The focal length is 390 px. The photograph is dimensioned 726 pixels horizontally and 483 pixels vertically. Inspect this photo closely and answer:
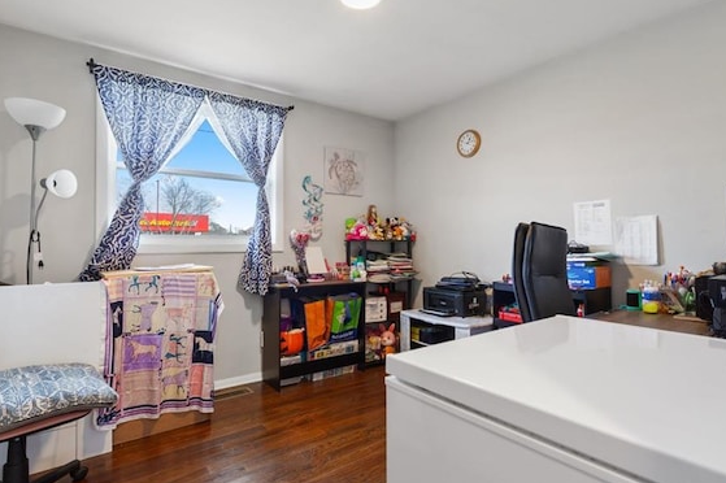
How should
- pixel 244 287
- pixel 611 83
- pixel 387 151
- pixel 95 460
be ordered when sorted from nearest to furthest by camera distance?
pixel 95 460, pixel 611 83, pixel 244 287, pixel 387 151

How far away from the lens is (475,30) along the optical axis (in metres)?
2.45

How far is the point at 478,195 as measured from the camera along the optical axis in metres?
3.39

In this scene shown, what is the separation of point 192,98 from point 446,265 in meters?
2.53

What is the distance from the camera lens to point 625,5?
2205 millimetres

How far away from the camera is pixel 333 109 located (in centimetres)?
377

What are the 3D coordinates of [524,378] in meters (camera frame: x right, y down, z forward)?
(0.27, 0.23, 0.65)

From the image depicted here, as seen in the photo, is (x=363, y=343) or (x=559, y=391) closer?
(x=559, y=391)

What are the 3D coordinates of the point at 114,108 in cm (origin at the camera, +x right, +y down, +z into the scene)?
(-164, -88, 263)

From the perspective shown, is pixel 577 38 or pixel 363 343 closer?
pixel 577 38

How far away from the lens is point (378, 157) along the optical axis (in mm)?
4111

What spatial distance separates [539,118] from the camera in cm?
295

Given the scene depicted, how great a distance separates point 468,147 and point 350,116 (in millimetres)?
1209

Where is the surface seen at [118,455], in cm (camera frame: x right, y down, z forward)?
(-132, 116, 213)

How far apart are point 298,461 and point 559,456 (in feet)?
6.10

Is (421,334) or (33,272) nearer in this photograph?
(33,272)

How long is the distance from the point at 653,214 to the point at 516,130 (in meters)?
1.18

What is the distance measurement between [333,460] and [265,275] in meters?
1.49

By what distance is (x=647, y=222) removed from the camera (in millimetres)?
2358

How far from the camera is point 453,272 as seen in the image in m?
3.60

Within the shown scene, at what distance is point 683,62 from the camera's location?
2.24 m

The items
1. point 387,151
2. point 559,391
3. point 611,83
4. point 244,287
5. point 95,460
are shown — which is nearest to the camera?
point 559,391

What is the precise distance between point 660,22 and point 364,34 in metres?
1.78
